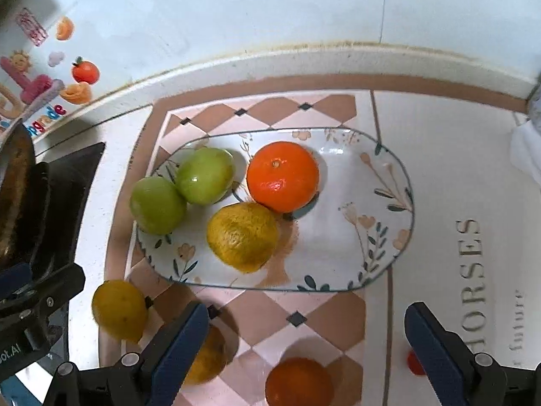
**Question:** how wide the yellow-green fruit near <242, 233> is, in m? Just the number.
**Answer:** 0.053

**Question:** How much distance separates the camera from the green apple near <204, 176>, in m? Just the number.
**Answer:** 0.218

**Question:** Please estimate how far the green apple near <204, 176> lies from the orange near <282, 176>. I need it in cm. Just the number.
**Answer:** 7.3

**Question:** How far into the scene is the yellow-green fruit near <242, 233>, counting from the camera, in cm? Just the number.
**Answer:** 18.6

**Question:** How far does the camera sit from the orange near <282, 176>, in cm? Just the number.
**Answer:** 20.4

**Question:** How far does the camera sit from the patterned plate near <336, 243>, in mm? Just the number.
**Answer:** 232

